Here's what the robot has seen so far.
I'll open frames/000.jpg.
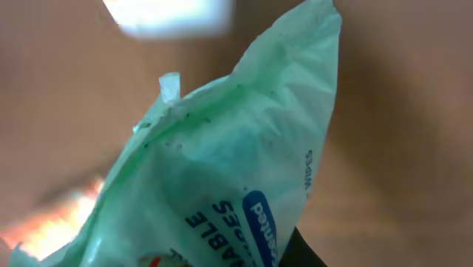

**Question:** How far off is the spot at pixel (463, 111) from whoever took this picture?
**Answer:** 24.1 cm

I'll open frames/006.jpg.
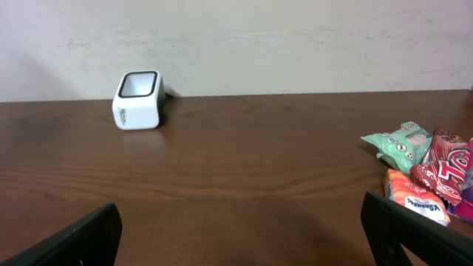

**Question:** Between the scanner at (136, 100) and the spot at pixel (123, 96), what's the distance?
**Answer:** 3.3 cm

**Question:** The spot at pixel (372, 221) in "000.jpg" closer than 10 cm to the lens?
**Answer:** no

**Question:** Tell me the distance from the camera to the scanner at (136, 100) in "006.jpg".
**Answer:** 44.9 cm

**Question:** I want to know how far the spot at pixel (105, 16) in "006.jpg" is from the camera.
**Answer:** 51.6 cm

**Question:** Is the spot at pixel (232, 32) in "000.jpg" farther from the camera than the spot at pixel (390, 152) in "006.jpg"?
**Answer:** no

